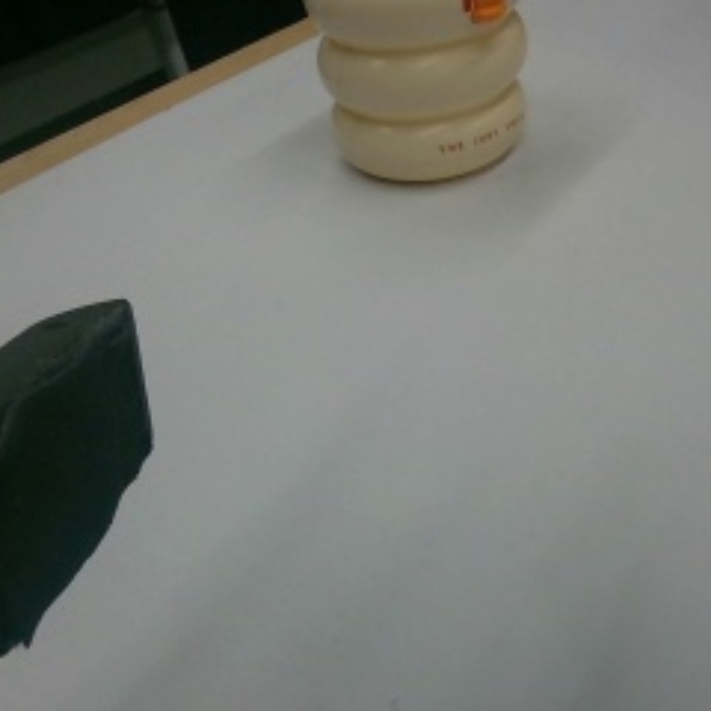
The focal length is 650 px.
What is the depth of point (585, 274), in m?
0.261
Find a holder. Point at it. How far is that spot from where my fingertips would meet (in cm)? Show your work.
Where the fingertips would meet: pixel (460, 367), depth ≈ 11.2 cm
Holder: pixel (419, 93), depth ≈ 28.9 cm
Forward = object depth − fingertip depth = 28.9 − 11.2 = 17.7 cm
Right of the fingertips ≈ -0.3 cm
Down from the fingertips ≈ -12.0 cm
Straight-line distance = √(forward² + right² + down²) = √(17.7² + (-0.3)² + (-12.0)²) = 21.4 cm
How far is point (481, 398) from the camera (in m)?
0.219
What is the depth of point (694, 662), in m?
0.150
